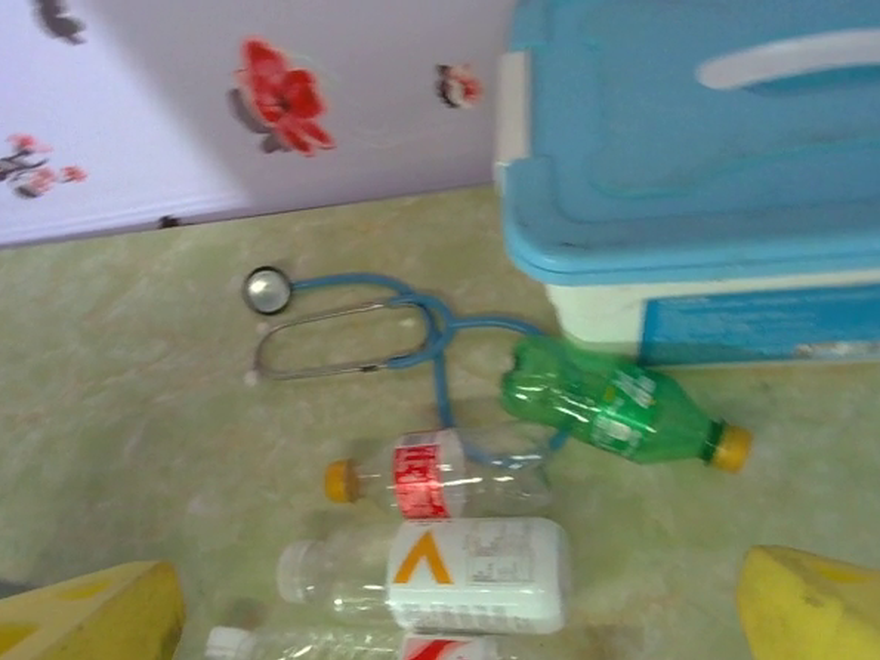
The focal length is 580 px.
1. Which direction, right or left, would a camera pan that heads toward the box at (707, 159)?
right
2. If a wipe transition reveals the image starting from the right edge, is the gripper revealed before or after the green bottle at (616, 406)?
after
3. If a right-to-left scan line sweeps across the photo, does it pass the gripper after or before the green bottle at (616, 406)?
after
